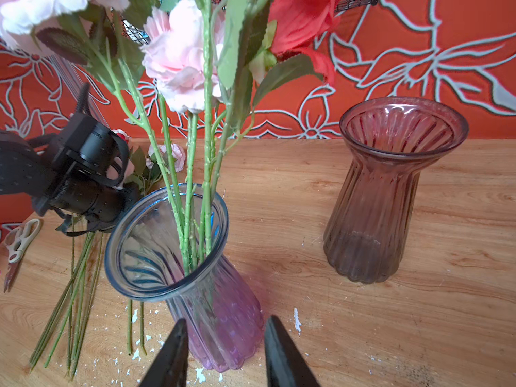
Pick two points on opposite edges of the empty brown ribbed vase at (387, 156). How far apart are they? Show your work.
Actual size ≈ 22.3 cm
Edge pixels: (331, 265), (419, 98)
Apparent size = sqrt((419 - 331)^2 + (265 - 98)^2) = 189 px
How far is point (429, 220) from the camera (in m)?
0.37
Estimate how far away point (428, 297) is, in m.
0.30
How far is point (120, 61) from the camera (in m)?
0.16
